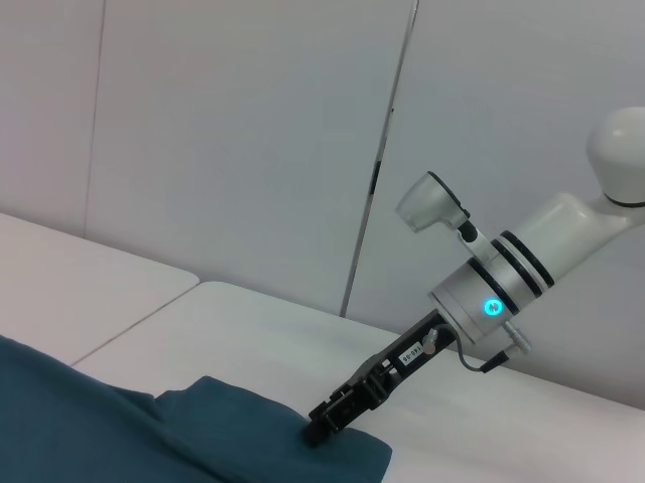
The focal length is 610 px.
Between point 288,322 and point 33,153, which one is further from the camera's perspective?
point 33,153

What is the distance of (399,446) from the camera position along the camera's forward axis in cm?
54.7

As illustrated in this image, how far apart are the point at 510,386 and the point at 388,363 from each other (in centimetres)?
26.3

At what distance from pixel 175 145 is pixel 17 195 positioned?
0.27 metres

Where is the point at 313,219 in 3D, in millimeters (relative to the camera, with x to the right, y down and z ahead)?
(-2, -32, 774)

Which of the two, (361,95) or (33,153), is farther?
(33,153)

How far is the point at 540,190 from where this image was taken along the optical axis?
0.69 metres

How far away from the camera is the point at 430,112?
700 millimetres

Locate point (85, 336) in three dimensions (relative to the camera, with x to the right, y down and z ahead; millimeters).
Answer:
(-231, 92, 619)

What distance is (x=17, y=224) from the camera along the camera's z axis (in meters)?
0.87

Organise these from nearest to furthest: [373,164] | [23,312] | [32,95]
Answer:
[23,312]
[373,164]
[32,95]

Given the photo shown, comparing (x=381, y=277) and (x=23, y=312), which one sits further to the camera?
(x=381, y=277)

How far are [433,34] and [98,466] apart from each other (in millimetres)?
536

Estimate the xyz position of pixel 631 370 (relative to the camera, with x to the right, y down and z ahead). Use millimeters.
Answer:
(366, 146, 719)

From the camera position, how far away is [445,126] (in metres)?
0.70

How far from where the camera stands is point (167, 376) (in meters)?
0.58

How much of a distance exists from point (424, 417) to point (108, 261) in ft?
1.50

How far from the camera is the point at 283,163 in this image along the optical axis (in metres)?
0.77

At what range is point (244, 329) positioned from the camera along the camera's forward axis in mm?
703

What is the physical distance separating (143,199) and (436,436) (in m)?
0.50

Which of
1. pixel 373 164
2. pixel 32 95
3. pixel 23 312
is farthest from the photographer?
pixel 32 95

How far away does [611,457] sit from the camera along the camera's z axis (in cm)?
59.8

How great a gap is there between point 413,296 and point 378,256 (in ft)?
0.22
